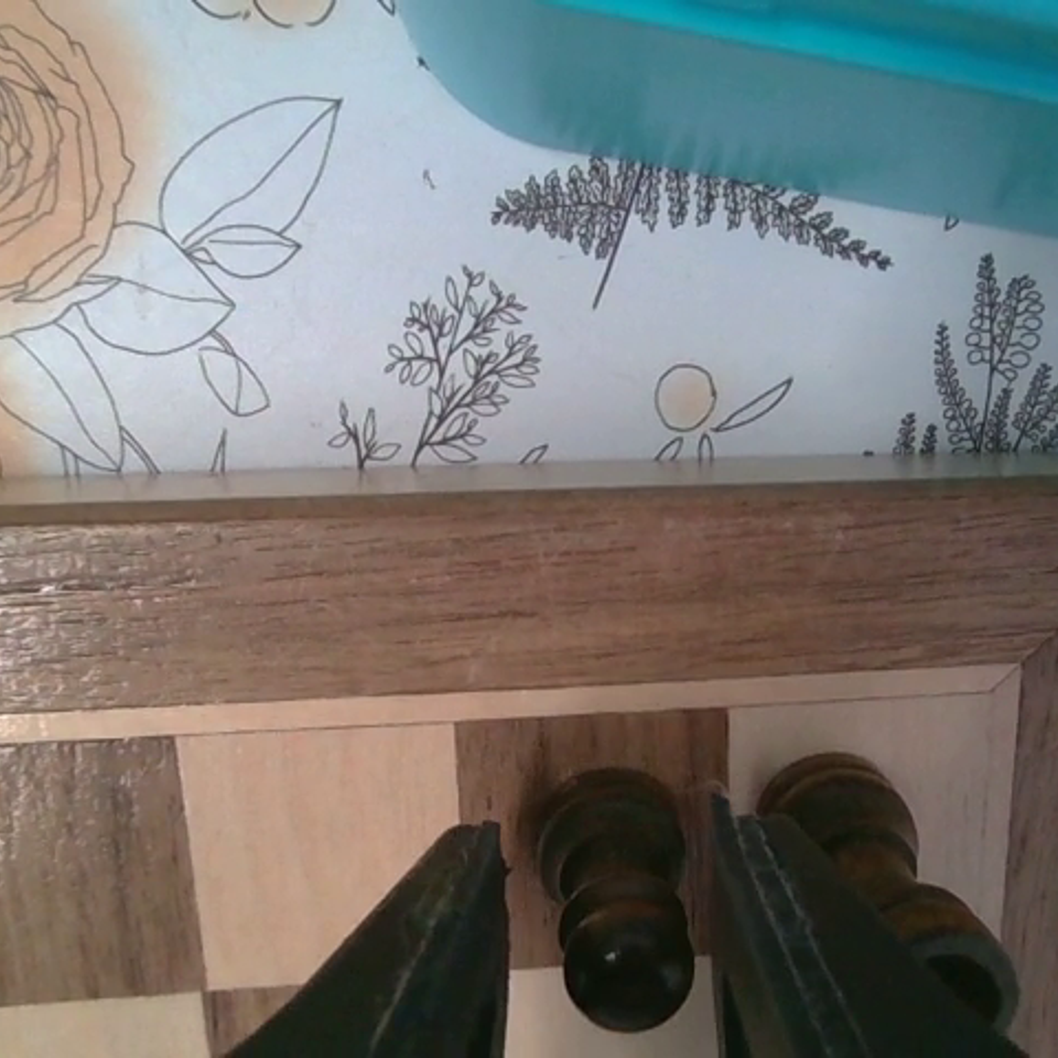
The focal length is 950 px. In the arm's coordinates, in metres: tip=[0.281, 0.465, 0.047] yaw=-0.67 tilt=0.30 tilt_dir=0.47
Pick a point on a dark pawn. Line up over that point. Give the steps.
Dark pawn: pixel (616, 882)
Where the gripper would land: (629, 874)
Gap right in the image ≈ -0.002 m
Gap up in the image ≈ 0.002 m
Image right, in the arm's axes = (cos(yaw), sin(yaw)) = (cos(-0.67), sin(-0.67)) = (0.784, -0.621)
Image up, in the arm's axes = (-sin(yaw), cos(yaw)) = (0.621, 0.784)
Move = gap right * image right + gap up * image up = -0.002 * (0.784, -0.621) + 0.002 * (0.621, 0.784) = (0.000, 0.003) m
Goal = tip + move = (0.281, 0.465) + (0.000, 0.003) = (0.281, 0.468) m
Distance to move = sqrt(0.000^2 + 0.003^2) = 0.003 m
Lined up before the move (within 0.02 m)? 0.003 < 0.02, so yes
